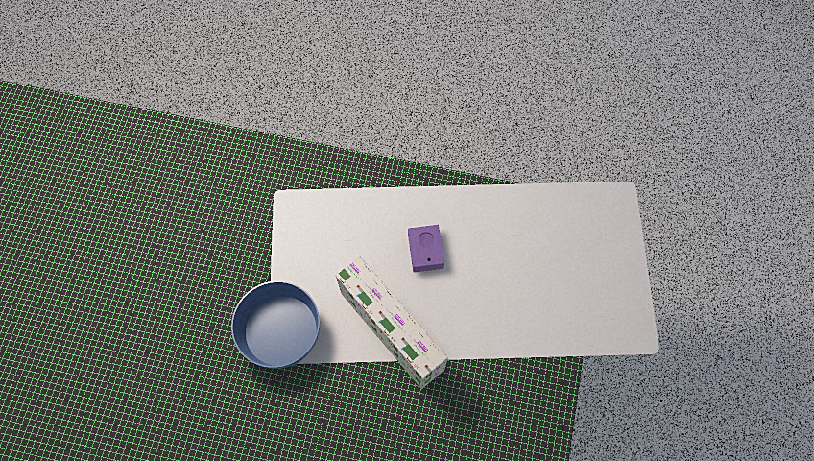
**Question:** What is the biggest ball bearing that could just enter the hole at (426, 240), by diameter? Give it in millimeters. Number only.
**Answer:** 25

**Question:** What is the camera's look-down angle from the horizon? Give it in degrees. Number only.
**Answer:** 70

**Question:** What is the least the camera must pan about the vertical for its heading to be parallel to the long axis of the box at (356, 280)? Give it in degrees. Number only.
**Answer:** 40

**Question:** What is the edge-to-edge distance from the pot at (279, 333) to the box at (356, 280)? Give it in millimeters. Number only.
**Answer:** 45

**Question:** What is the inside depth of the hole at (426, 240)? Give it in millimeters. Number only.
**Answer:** 4

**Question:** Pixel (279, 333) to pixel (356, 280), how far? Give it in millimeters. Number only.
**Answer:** 174

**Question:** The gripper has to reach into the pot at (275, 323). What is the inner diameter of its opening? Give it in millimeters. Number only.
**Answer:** 130

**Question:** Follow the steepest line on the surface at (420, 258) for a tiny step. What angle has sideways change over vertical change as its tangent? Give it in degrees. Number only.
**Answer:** 90

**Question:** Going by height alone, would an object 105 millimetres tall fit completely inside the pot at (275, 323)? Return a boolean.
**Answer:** False

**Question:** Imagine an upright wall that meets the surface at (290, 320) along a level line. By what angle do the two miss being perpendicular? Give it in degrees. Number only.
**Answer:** 0

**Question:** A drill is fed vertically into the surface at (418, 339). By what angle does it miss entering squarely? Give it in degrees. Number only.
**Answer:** 0

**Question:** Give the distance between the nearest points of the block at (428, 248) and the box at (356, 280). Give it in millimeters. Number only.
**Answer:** 66

